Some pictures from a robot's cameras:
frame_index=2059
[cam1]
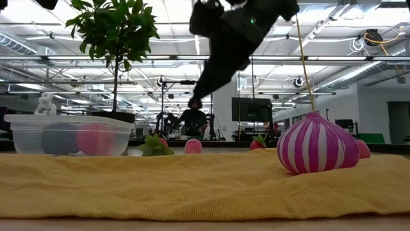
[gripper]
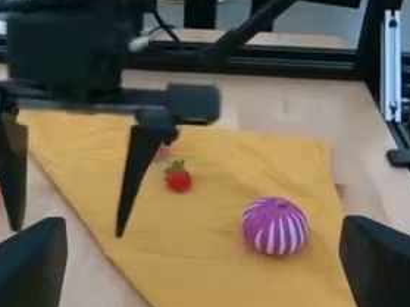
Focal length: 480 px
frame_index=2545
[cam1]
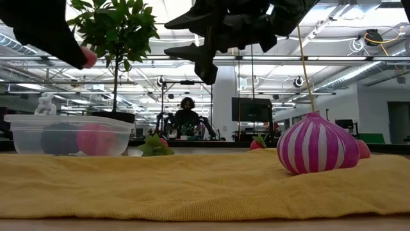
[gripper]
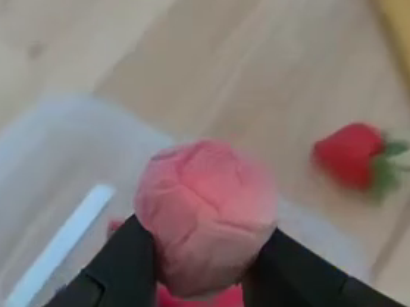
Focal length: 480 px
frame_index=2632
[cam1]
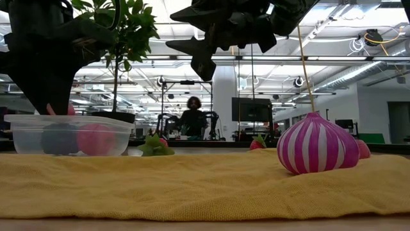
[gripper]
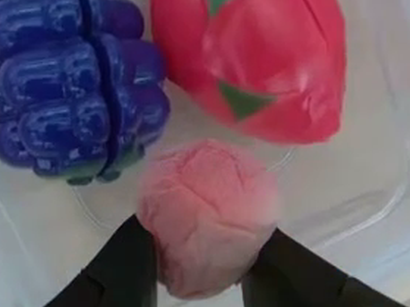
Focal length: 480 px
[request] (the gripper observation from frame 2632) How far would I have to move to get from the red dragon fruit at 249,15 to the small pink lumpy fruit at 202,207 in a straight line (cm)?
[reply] 5
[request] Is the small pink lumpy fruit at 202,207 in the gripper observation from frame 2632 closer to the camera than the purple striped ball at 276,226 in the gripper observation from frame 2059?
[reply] yes
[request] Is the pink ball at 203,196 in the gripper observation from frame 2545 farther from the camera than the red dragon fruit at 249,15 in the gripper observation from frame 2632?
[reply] no
